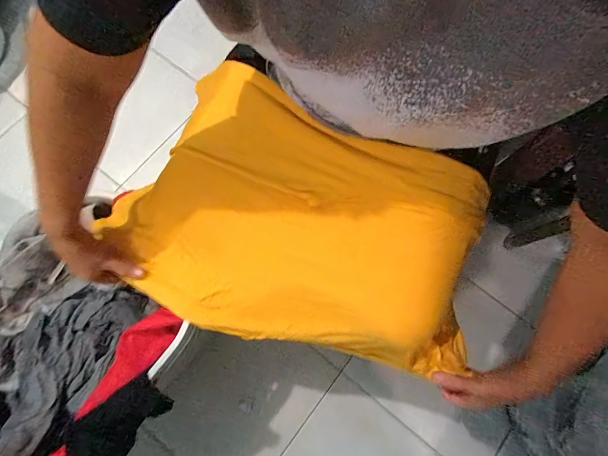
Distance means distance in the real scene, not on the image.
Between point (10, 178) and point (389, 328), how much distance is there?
1.17 metres

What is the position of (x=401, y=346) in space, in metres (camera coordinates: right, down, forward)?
(0.127, 0.154, 0.437)

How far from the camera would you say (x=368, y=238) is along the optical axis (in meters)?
0.42

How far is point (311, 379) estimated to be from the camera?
84.1 cm

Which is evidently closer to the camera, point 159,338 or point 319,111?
point 319,111

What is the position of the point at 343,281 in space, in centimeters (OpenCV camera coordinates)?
(5.0, 6.9, 43.0)

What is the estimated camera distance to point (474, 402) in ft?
1.47

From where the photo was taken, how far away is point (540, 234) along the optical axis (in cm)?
75.2

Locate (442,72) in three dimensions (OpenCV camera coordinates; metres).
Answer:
(0.107, -0.121, 0.263)

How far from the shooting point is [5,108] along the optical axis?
1.02 m

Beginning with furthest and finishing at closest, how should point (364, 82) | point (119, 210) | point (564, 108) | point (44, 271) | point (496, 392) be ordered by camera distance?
point (44, 271) → point (119, 210) → point (496, 392) → point (364, 82) → point (564, 108)

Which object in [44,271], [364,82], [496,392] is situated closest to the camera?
[364,82]

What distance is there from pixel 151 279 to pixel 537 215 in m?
0.80

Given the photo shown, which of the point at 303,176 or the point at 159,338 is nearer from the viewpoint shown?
the point at 303,176

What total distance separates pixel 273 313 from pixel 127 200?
273 millimetres

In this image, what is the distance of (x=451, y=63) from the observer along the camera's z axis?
254mm

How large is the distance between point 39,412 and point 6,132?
90.4 centimetres

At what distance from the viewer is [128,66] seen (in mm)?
322

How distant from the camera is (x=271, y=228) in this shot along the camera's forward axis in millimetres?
452

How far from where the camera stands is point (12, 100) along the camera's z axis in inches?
40.71

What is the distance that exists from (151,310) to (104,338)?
0.265 feet

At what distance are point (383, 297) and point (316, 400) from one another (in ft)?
1.79

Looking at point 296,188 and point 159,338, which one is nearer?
point 296,188
